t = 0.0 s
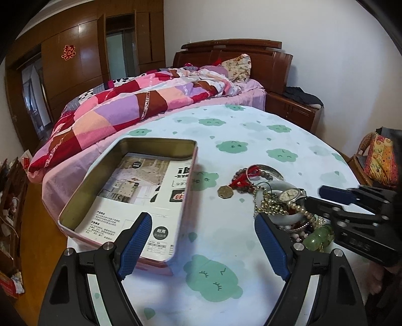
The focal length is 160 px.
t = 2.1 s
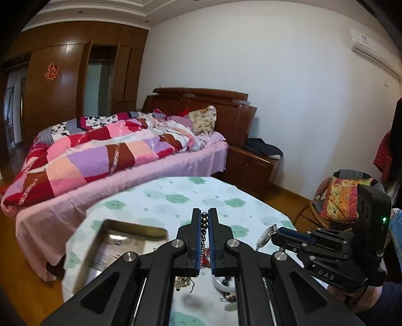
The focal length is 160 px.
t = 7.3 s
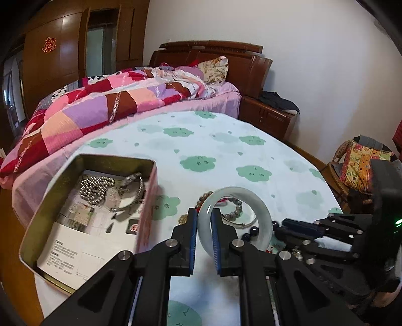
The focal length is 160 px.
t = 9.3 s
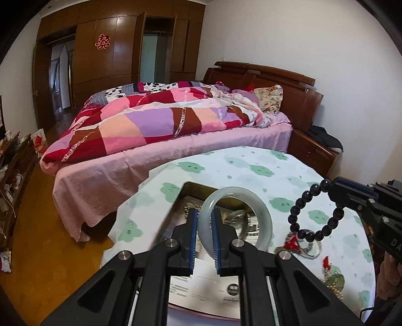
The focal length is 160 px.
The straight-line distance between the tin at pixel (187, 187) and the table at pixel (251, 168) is 8 in.
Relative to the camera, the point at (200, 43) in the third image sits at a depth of 60 in.
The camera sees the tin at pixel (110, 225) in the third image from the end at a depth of 12 in.
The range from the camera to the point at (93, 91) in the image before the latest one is 29 in.
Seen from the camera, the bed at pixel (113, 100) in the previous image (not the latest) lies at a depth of 27 in.
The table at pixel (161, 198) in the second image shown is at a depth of 18 in.
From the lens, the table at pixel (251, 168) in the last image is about 16 in away.
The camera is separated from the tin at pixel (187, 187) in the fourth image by 11 in.
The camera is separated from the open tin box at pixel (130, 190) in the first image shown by 9 in.
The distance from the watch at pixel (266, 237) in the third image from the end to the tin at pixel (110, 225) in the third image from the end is 12 in.
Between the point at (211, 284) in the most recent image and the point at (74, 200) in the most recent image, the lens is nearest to the point at (211, 284) in the most recent image.
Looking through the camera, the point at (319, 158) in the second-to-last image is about 56 in away.
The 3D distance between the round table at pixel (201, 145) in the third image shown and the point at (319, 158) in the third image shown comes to 68 in.
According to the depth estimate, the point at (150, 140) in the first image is 10 in from the camera.
